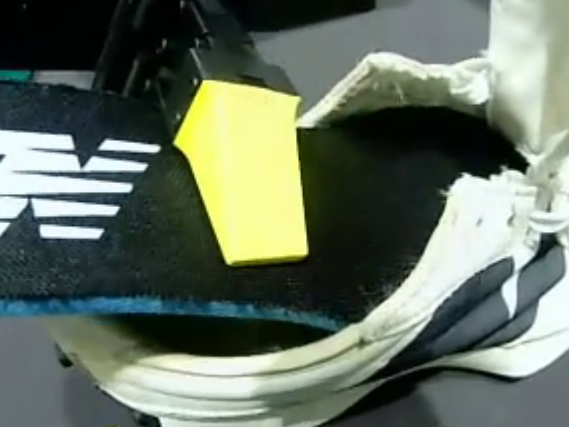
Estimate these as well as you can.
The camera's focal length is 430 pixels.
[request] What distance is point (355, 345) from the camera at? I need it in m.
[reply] 0.098 meters.
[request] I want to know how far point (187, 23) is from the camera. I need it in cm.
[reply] 11.1 centimeters.
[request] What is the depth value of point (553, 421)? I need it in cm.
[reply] 15.1 centimeters.
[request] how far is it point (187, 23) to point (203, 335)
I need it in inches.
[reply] 3.4 inches.
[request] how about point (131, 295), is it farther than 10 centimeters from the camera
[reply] No.
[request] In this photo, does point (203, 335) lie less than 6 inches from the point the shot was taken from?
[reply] Yes.
